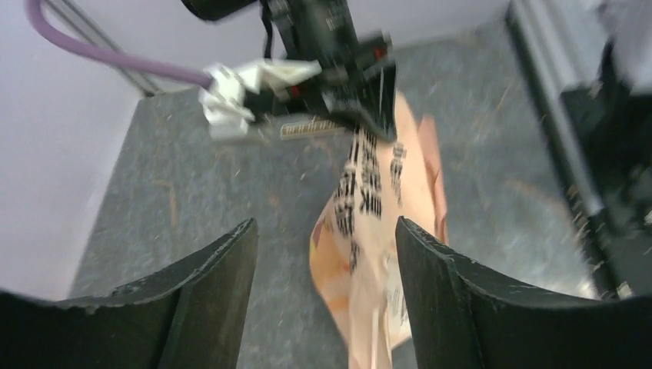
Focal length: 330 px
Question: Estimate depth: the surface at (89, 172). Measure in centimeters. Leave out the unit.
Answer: 58.4

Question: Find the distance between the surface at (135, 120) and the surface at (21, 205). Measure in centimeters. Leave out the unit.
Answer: 25.2

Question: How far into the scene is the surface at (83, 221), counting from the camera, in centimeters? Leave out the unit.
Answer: 56.2

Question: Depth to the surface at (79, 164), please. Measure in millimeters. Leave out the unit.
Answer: 567

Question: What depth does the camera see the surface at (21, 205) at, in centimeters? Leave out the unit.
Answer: 47.8

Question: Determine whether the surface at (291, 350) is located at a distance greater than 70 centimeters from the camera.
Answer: No

